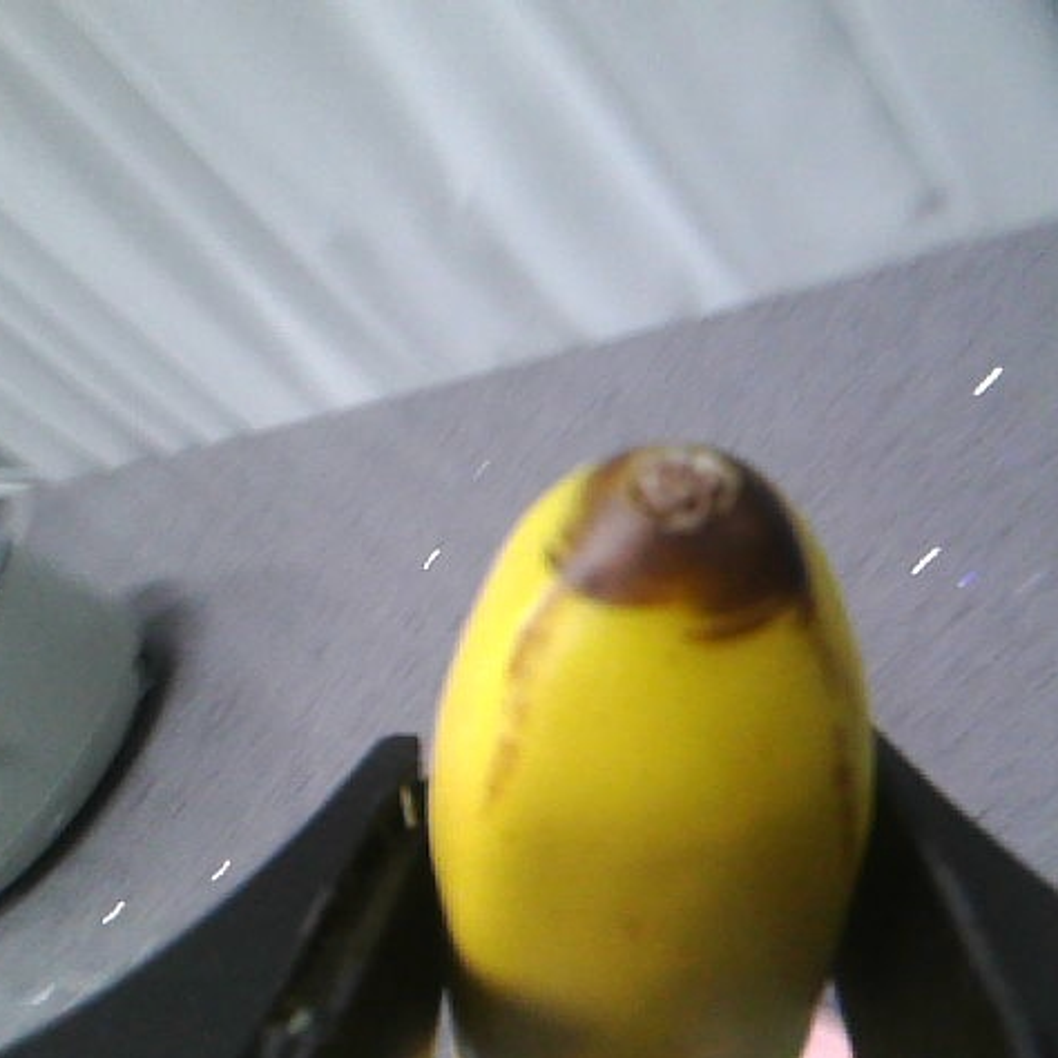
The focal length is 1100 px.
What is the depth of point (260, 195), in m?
0.732
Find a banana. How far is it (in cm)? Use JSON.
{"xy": [648, 771], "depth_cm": 7.7}
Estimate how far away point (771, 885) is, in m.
0.084
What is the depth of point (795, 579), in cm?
8.1
